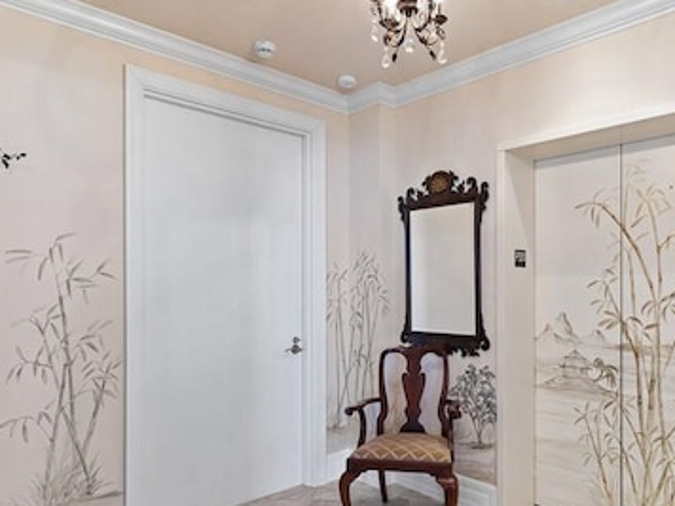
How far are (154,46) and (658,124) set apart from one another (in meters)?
2.63

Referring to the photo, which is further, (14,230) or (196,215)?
(196,215)

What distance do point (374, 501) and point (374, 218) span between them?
1.86m

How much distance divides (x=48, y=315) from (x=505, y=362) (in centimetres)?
233

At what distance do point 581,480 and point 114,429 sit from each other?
253 centimetres

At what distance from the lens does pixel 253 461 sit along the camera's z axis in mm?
3342

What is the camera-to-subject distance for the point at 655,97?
232 cm

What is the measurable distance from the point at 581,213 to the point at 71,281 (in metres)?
2.66

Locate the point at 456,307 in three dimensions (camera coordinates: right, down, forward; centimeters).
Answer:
(74, 34, 315)

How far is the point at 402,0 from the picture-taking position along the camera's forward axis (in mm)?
1707

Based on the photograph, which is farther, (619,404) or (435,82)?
(435,82)

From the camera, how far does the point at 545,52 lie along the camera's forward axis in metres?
2.80

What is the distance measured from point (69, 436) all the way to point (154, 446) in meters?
0.43

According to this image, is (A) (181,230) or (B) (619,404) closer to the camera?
(B) (619,404)

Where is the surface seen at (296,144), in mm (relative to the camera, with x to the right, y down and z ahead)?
(-237, -704, 3727)

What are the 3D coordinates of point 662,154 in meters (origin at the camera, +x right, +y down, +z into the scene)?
(1.64, -0.50, 2.49)

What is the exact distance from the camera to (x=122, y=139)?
302 centimetres

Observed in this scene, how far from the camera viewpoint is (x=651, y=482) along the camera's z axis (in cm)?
238

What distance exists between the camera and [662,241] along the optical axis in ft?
8.04

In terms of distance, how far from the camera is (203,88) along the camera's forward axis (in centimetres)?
331

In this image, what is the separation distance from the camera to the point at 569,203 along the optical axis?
9.40 feet
